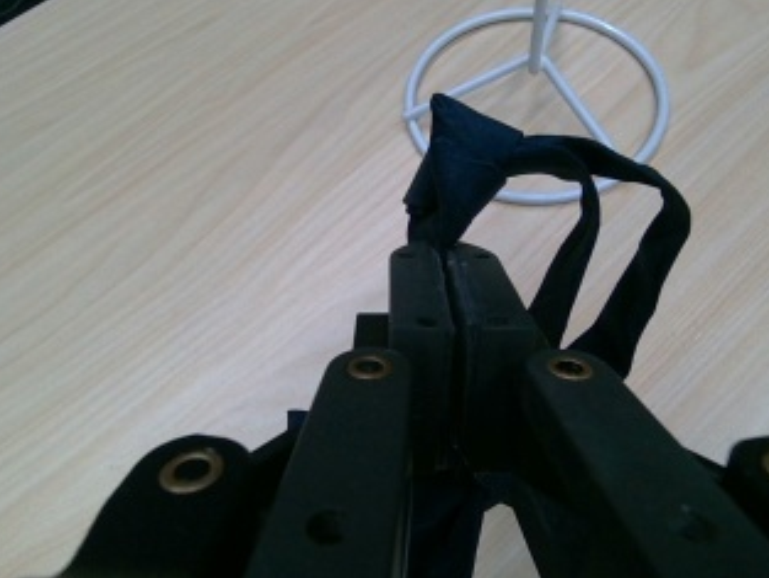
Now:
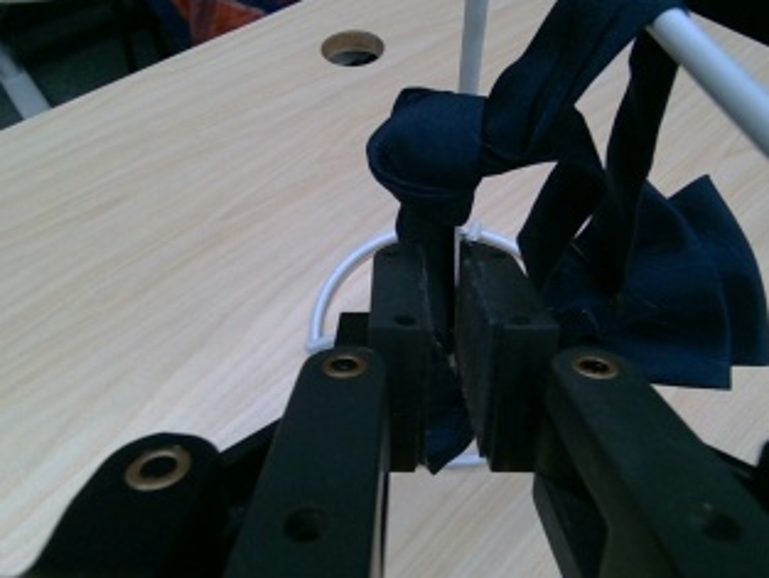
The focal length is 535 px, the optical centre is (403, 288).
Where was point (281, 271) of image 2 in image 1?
[371, 63]
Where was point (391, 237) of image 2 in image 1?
[473, 24]
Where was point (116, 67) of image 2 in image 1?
out of view
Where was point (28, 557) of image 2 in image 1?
[189, 286]
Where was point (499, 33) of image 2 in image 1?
out of view
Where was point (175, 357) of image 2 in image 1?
[286, 138]
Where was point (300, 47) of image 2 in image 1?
out of view
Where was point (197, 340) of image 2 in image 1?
[303, 123]
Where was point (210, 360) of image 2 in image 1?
[316, 137]
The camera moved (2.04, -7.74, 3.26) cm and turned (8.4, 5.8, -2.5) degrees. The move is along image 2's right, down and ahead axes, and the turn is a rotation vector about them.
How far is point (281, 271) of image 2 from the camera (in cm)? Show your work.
Same point in image 1: (371, 63)
Lens distortion: small
Without the rotation = (371, 63) rotated by (-8.4, -5.8, 2.5) degrees = (327, 147)
Parallax in y = 147 - 271 = -124 px
Pixels from centre = 147 - 288 = -141 px
Depth = (focal length × move down - pixels from centre × move ahead) / parallax = (535 × (-7.74) - (-141) × 3.26) / (-124) = (-4140.9 - (-459.66)) / (-124) = -3681.24 / (-124) = 29.7 cm
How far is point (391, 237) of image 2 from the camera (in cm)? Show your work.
Same point in image 1: (473, 24)
Lens distortion: small
Without the rotation = (473, 24) rotated by (-8.4, -5.8, 2.5) degrees = (425, 119)
Parallax in y = 119 - 237 = -118 px
Pixels from centre = 119 - 288 = -169 px
Depth = (focal length × move down - pixels from centre × move ahead) / parallax = (535 × (-7.74) - (-169) × 3.26) / (-118) = (-4140.9 - (-550.94)) / (-118) = -3589.96 / (-118) = 30.4 cm
